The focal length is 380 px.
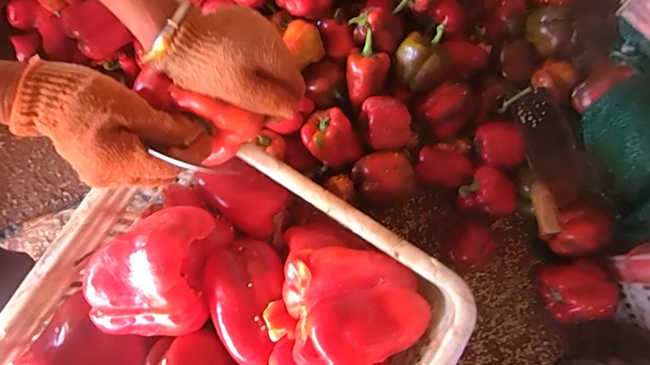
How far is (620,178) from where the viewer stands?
0.671 m

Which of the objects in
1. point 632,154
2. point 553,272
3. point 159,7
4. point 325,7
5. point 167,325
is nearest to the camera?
point 159,7

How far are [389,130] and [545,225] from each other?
295 mm

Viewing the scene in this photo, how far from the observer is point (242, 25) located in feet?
1.003

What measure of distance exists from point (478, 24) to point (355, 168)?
39.0 cm

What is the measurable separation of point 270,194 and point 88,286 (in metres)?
0.196

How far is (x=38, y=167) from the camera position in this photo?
73.4cm

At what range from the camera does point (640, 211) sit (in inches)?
24.64

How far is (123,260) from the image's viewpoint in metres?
0.351

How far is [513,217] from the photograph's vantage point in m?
0.737

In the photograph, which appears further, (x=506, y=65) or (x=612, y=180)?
(x=506, y=65)

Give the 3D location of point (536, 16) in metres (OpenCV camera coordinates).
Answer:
(0.422, -0.330, 0.759)

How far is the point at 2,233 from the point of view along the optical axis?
0.693 metres

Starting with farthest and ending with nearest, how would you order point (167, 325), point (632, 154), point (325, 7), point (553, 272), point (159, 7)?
point (325, 7) > point (553, 272) > point (632, 154) > point (167, 325) > point (159, 7)

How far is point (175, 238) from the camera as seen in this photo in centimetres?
36.1

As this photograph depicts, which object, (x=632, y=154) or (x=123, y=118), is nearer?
(x=123, y=118)

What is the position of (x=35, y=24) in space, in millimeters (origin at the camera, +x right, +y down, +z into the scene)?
(-568, -309, 747)

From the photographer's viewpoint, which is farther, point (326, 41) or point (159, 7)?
point (326, 41)

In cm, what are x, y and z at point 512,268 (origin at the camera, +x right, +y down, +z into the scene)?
(34.0, 15.6, 69.2)

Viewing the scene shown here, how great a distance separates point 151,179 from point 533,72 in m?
0.738

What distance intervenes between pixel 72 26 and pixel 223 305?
0.605 meters

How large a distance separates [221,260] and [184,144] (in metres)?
0.140

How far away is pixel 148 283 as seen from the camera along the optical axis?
0.349 metres
